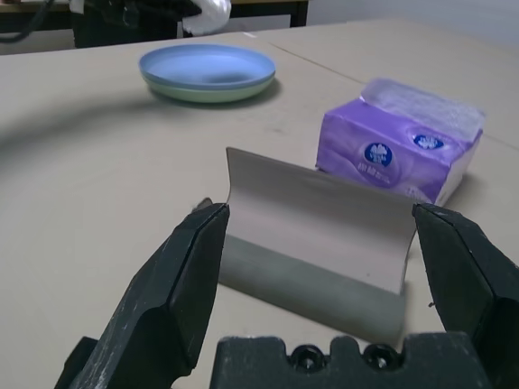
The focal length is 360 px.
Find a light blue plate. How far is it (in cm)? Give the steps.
Location: (197, 68)
Opposite edges: (140, 68), (274, 68)
Apparent span = 274 - 140 = 134 px
True span ≈ 19.4 cm
Distance from the camera = focal length * true span / apparent span = 360 * 19.4 / 134 = 52.1 cm
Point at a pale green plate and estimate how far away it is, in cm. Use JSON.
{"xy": [201, 96], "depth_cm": 45.4}
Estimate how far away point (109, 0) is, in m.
0.360
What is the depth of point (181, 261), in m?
0.088
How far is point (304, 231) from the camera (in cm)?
28.9
